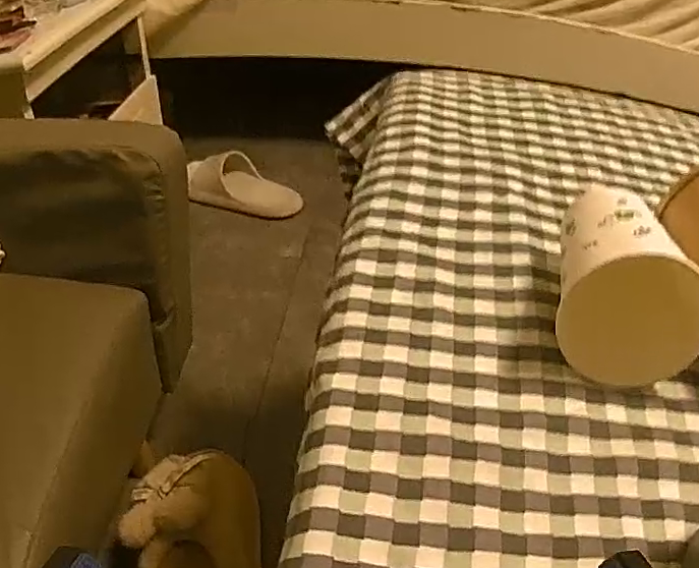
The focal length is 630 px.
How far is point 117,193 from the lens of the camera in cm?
58.4

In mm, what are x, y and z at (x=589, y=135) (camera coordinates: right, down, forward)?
(181, -118, 446)

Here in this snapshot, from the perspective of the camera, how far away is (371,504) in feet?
0.719

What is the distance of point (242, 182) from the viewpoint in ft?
4.122

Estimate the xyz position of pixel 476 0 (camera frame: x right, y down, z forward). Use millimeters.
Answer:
(247, -568, 1136)

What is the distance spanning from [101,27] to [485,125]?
79.8cm

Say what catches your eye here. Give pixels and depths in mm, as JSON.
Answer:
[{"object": "checked cloth", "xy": [453, 499], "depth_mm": 221}]

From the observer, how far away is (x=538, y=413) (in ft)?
0.826

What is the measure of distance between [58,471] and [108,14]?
82.3 cm

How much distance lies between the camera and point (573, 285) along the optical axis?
0.798 ft

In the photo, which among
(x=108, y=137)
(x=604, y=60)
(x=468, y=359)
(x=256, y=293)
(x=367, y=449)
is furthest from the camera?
(x=604, y=60)

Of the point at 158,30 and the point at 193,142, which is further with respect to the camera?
the point at 193,142

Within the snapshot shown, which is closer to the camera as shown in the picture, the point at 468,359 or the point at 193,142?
the point at 468,359

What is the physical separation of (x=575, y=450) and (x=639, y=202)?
0.128 m

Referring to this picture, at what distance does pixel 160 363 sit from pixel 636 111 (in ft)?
1.865

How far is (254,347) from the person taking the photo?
956mm

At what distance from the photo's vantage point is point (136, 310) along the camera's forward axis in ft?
2.034

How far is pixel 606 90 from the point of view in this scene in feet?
3.886
